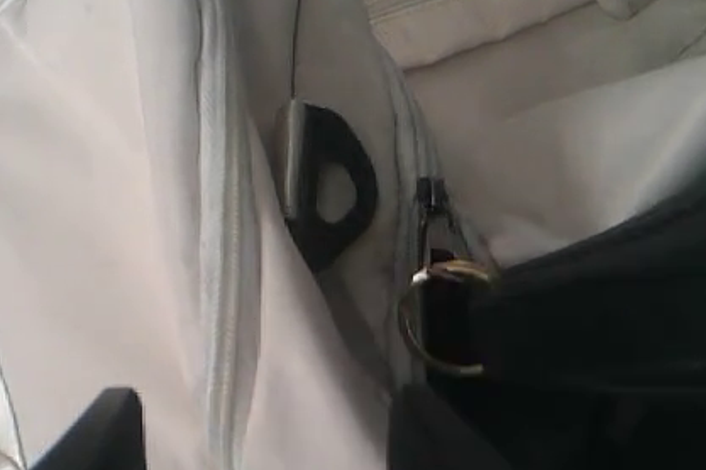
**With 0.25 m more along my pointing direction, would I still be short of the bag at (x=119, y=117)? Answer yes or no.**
no

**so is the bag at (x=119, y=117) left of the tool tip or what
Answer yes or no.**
yes

